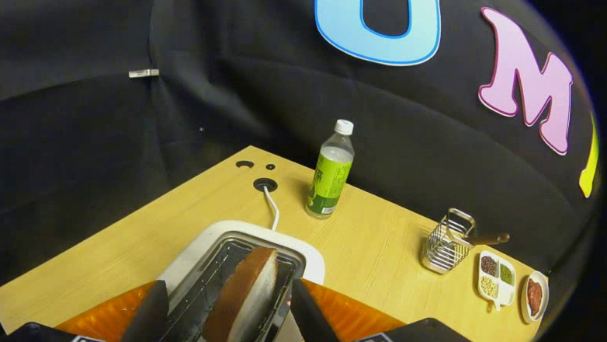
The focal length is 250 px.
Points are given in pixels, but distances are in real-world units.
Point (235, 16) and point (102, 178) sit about 65.8 centimetres from each other.
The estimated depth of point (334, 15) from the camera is 48.9 centimetres.
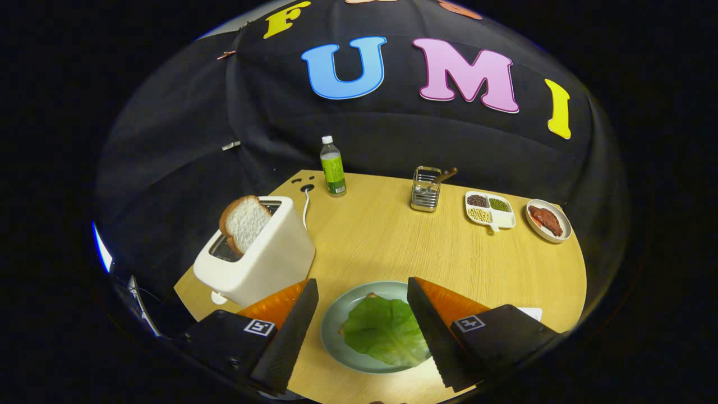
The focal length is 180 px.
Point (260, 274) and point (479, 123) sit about 73.9 centimetres from each other.
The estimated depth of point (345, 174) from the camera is 75.0 centimetres.
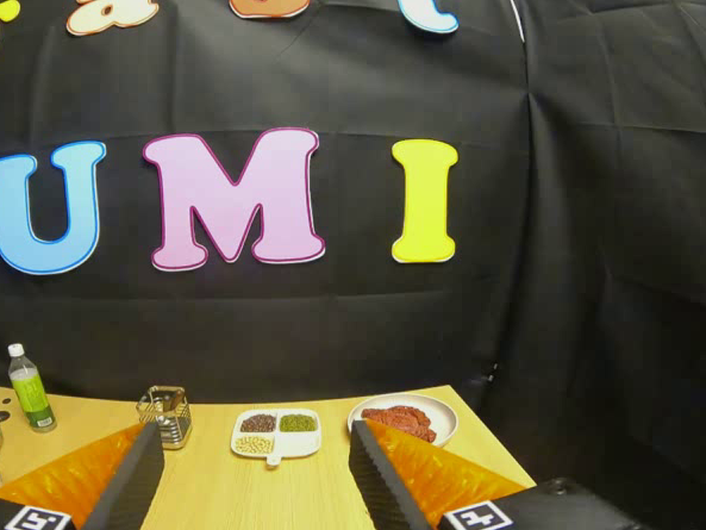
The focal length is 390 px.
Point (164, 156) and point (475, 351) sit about 94.8 centimetres from each other.
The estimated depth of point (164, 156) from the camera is 71.8 centimetres.
